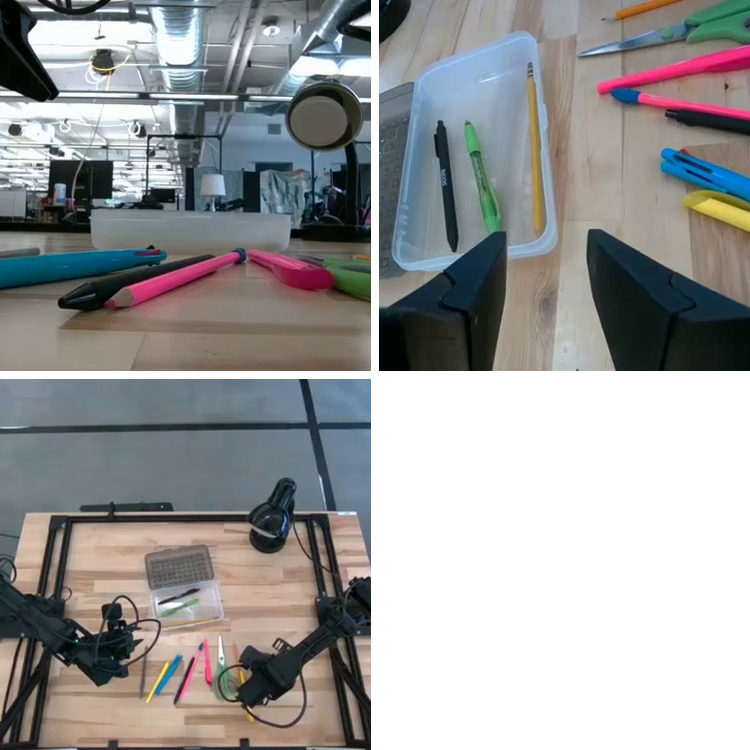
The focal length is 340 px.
Q1. Side offset from my fingertips to the black pen at x=445, y=185 (cm)?
A1. 7.7 left

Q2. Side offset from my fingertips to the green pen at x=483, y=178 (cm)?
A2. 4.2 left

Q3. What is the projected distance from the fingertips to the black pen at x=445, y=185 along the approach direction (cm)? Leave out the unit.
A3. 19.0

Q4. In gripper-forward terms, how far away is the green pen at x=483, y=178 from the tips (cm)? Leave out the unit.
A4. 18.5

